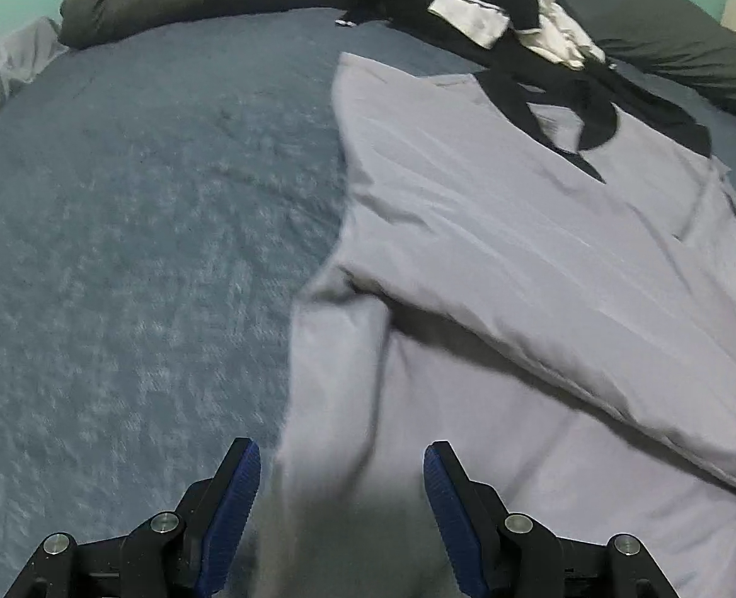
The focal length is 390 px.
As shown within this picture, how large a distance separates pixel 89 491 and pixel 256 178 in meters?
0.222

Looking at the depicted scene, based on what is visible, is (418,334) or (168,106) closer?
(418,334)

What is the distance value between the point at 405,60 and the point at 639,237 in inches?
13.40

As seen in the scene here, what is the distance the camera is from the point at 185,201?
9.59 inches

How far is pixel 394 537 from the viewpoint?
0.413ft

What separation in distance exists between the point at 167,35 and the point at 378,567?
0.802 m

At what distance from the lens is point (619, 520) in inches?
5.06

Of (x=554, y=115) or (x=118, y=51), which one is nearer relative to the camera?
(x=554, y=115)

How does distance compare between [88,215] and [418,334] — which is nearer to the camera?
[418,334]

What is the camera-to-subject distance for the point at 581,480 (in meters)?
0.139

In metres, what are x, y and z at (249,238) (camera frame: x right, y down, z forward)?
(-0.070, -0.037, 0.222)

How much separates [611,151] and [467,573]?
1.242 ft

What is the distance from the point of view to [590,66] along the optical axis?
426 millimetres

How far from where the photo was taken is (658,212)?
25.7cm

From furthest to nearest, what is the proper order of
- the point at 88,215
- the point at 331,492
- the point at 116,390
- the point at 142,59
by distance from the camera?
the point at 142,59
the point at 88,215
the point at 116,390
the point at 331,492

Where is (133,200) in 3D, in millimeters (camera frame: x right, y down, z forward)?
(-174, -80, 247)

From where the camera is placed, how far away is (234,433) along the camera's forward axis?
0.155m

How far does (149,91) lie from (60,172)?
16.3cm

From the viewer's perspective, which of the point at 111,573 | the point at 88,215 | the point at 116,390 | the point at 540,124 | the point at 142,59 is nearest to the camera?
the point at 111,573

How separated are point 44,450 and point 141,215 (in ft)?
0.558

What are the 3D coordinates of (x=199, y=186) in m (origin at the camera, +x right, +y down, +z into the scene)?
(-0.120, -0.084, 0.254)

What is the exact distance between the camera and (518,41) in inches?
17.01

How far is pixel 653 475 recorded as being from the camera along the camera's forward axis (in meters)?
0.139
